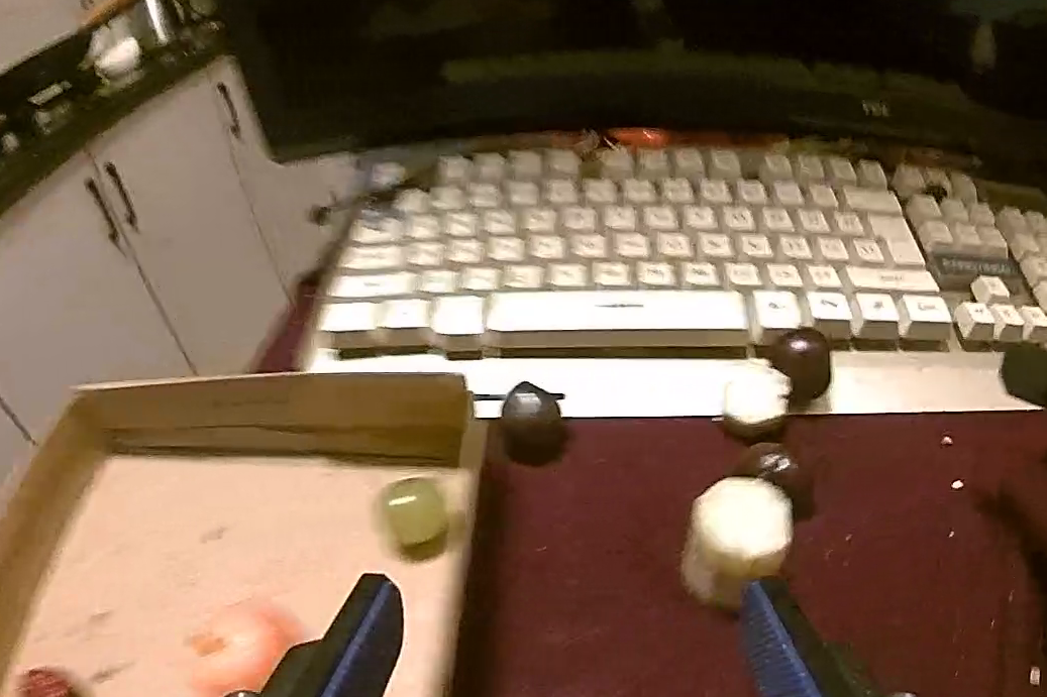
The white banana chunk sits, compared with the shallow cardboard tray @ (277, 411), to the right in the photo.
To reach the orange-red apple, the green grape would have to move horizontally in the image, toward the left.
Vertical direction of the green grape from the orange-red apple in the frame: up
If the robot picked up the white keyboard @ (681, 264), it would carry it to the green grape by moving it to the left in the frame.
the white keyboard @ (681, 264) is the destination; in depth from the camera, the white banana chunk goes farther
